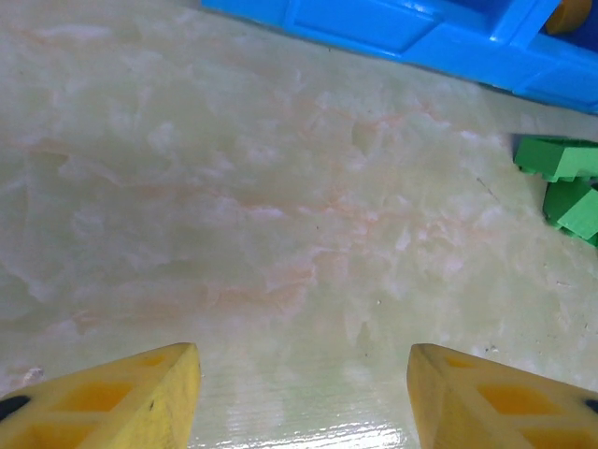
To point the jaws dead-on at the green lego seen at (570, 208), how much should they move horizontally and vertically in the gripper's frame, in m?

right: 0.174, down: 0.035

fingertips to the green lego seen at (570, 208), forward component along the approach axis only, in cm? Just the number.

14.8

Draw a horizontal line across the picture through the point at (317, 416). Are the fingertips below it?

no

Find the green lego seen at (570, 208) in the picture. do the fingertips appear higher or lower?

lower

